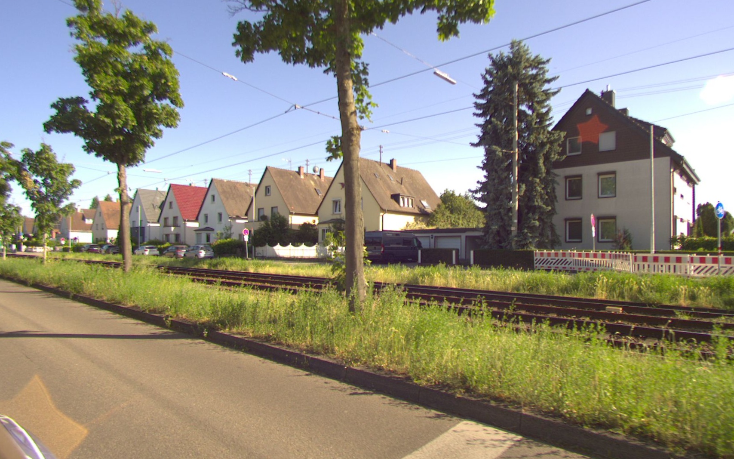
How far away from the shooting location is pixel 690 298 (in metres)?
10.00

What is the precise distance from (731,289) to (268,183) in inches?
1866

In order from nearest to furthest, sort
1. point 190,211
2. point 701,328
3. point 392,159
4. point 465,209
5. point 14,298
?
point 701,328 → point 14,298 → point 465,209 → point 392,159 → point 190,211

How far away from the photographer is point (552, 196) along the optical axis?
25566 millimetres

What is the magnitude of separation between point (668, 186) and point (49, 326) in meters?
29.0

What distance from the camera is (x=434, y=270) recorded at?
50.6 feet

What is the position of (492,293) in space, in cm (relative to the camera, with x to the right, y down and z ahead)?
(386, 190, 1304)

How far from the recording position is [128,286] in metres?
11.0

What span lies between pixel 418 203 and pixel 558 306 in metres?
35.1

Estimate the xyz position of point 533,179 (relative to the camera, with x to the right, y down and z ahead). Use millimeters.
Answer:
(10156, -2962, 25879)

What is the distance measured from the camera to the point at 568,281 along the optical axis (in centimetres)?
1214

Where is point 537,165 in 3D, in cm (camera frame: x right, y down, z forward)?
(1132, -413, 2832)

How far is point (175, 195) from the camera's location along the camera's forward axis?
70.0 m

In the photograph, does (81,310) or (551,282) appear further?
(551,282)

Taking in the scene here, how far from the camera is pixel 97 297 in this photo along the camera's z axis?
434 inches

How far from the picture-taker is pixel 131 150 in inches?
517

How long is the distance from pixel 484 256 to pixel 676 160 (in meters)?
12.2

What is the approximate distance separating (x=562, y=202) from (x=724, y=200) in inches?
519

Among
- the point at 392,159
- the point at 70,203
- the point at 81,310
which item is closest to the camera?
the point at 81,310

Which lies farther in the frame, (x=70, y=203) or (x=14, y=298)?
(x=70, y=203)

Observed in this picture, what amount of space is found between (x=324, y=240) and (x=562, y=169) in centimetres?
2299

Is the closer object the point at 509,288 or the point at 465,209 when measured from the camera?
the point at 509,288

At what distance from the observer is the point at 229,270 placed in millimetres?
23997
